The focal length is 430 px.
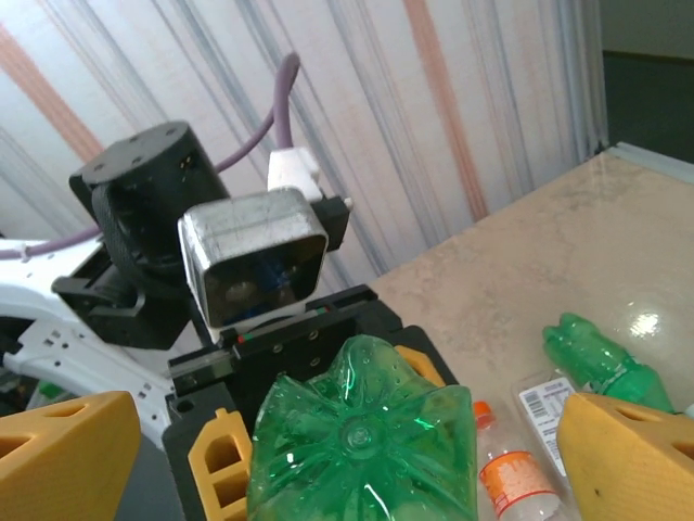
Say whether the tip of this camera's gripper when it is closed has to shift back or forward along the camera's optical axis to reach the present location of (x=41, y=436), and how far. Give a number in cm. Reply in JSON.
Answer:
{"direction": "back", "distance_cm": 2.3}

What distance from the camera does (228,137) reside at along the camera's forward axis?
2.139 ft

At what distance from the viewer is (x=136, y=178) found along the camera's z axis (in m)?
0.19

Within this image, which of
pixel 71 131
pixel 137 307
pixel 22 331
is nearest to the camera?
pixel 137 307

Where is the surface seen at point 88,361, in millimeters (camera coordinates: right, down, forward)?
(-260, 106, 430)

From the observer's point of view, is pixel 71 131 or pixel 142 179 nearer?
pixel 142 179

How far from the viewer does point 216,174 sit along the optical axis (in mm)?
218

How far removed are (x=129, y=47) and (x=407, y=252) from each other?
0.56 meters

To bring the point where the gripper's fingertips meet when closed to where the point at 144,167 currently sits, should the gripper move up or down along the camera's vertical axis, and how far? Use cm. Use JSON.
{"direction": "up", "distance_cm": 7.4}

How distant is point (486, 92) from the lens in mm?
727

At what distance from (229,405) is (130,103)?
0.58m

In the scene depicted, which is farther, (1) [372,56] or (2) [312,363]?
(1) [372,56]

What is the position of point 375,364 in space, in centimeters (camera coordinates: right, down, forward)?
(0.8, 2.8, 11.1)

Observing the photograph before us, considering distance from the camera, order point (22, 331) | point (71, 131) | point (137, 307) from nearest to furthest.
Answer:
point (137, 307) < point (22, 331) < point (71, 131)

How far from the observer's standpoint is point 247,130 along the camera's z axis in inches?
25.74

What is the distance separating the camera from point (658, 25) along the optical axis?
7.790 feet

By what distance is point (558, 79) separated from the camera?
0.74 metres

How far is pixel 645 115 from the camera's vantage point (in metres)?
2.16

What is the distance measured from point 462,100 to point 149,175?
64.8cm

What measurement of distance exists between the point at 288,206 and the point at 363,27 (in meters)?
0.59

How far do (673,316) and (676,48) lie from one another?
264.9cm

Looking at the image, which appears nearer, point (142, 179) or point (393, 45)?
point (142, 179)

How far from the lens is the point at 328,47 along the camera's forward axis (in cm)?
62.9

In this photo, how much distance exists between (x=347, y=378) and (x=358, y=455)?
22 mm

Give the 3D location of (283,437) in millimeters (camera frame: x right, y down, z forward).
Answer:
(-14, 41, 98)

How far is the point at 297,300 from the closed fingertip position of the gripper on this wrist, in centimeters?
7.7

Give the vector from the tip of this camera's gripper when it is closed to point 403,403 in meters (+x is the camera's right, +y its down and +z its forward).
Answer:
(0.013, 0.000, 0.005)
